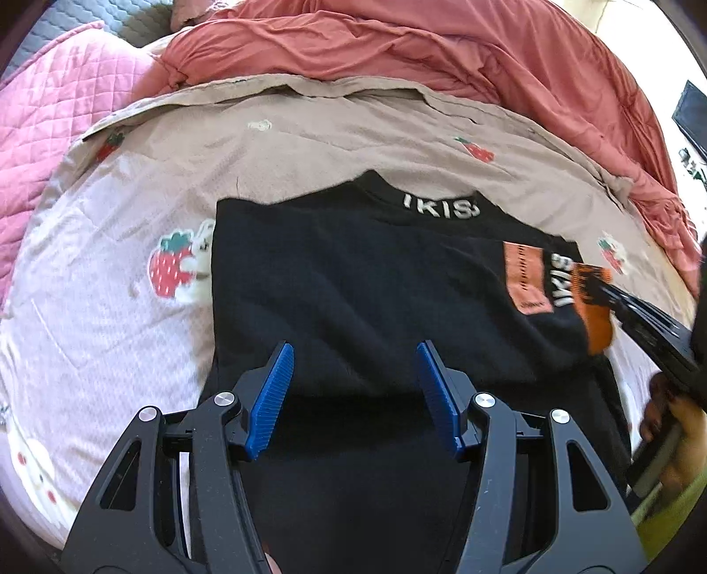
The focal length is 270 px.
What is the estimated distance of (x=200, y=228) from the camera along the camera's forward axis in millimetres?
217

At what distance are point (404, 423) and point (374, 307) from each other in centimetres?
7.7

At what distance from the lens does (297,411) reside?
14.2 centimetres

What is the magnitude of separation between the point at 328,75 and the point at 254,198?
30.3cm

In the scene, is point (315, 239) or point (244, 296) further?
point (315, 239)

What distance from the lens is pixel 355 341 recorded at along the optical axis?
0.523 ft

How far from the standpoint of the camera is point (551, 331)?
174 millimetres

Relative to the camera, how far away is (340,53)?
0.352 m

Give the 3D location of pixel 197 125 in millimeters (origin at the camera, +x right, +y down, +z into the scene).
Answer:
(-222, -224, 296)

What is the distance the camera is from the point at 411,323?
0.173 metres

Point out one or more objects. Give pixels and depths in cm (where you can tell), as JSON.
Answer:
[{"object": "bunched red duvet", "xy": [442, 49]}, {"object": "pink quilted pillow", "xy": [53, 133]}, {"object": "black sweater", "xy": [376, 283], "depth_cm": 18.3}, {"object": "strawberry-print sheet", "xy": [133, 221], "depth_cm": 20.9}]

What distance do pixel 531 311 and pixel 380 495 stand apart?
176 mm

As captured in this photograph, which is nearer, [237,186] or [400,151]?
[237,186]

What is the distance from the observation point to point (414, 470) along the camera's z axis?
13.1cm

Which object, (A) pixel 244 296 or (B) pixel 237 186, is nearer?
(A) pixel 244 296

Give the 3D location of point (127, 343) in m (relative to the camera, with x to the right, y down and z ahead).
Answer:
(-0.172, 0.047, 0.152)

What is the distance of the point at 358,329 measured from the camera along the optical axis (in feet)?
0.537

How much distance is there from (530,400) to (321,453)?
0.159 metres
